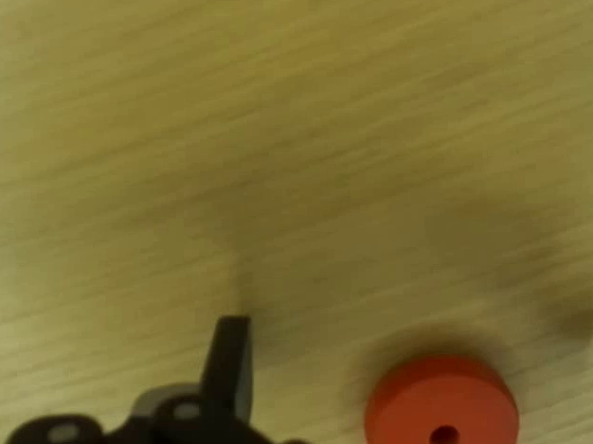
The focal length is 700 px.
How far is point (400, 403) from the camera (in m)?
0.162
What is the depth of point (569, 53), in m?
0.144
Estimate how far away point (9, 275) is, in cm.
15.7
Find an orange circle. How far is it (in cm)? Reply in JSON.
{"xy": [441, 415], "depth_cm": 16.3}
